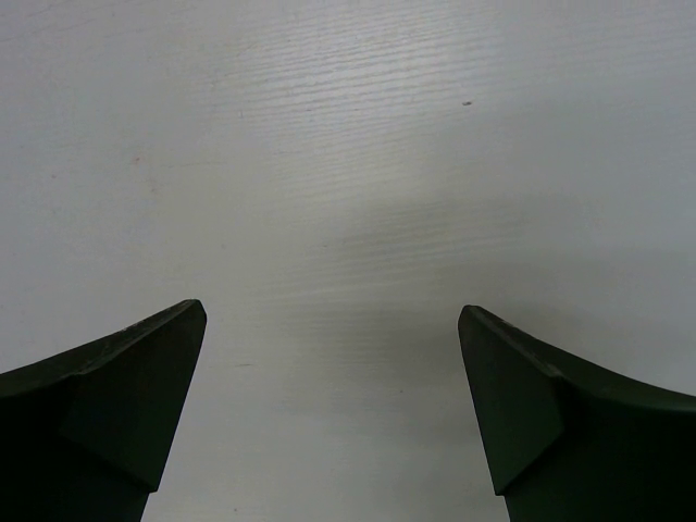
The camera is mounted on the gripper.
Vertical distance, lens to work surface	244 mm.
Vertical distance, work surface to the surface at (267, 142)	0 mm.
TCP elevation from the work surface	106 mm.
